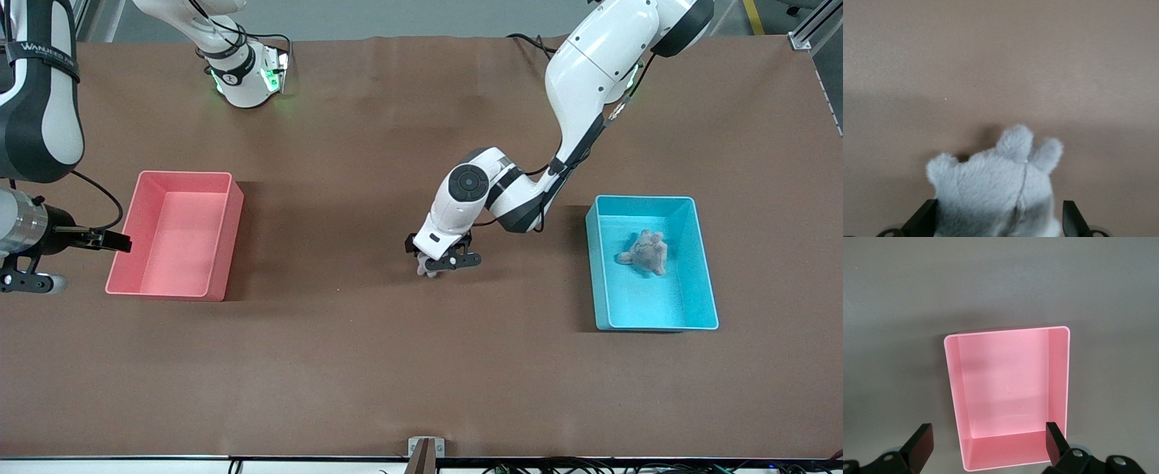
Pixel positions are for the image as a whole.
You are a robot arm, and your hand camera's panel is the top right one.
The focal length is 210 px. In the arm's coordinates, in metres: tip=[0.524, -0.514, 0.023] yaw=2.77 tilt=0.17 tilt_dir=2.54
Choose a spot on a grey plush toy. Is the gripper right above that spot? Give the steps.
Grey plush toy: pixel (995, 208)
Going straight down, the gripper lands at: (1000, 212)
Gap right in the picture: about -0.006 m
Gap up in the picture: about 0.019 m
Picture right, in the arm's axes = (cos(yaw), sin(yaw)) = (cos(2.77), sin(2.77)) = (-0.932, 0.363)
Picture up, in the arm's axes = (-sin(yaw), cos(yaw)) = (-0.363, -0.932)
Move = gap right * picture right + gap up * picture up = -0.006 * (-0.932, 0.363) + 0.019 * (-0.363, -0.932) = (-0.001, -0.020) m
Target = tip + move = (0.524, -0.514) + (-0.001, -0.020) = (0.523, -0.534) m
Length of the move = sqrt((-0.001)^2 + (-0.020)^2) = 0.02002 m
Lined up (within 0.02 m)? 0.02002 >= 0.02, so no
